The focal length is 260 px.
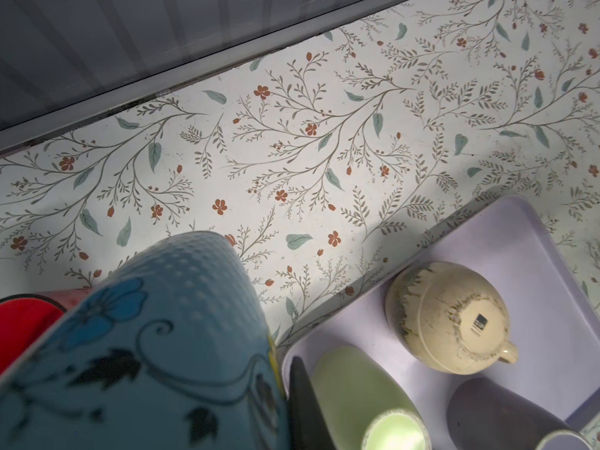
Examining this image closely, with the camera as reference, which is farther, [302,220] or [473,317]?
[302,220]

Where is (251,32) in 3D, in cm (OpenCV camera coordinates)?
(-6.7, -24.2, 34.4)

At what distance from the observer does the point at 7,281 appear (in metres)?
0.25

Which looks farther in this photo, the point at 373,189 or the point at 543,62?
the point at 543,62

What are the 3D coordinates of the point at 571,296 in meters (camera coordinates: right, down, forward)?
(0.355, 0.087, 0.374)

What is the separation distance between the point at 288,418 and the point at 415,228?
318mm

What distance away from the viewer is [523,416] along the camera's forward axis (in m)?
0.27

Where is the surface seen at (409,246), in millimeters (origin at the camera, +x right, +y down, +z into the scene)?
(136, 26, 341)

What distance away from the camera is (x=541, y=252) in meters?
0.37

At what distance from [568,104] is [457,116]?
0.18 m

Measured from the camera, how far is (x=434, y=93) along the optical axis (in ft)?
1.23

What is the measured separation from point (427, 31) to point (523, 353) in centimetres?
42.0

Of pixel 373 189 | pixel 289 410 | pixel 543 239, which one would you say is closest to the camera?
pixel 289 410

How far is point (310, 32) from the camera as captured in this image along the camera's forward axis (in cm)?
35.5

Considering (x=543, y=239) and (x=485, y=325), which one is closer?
(x=485, y=325)

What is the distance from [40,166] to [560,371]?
0.67 m

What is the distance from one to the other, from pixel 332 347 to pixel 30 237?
350mm

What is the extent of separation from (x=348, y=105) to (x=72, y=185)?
34.1 cm

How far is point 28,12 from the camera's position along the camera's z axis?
0.20 meters

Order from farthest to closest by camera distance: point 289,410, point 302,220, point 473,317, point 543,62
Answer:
1. point 543,62
2. point 302,220
3. point 473,317
4. point 289,410

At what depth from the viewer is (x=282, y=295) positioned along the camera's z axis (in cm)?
30.2

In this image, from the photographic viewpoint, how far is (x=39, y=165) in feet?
0.86

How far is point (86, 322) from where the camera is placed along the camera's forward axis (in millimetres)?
57
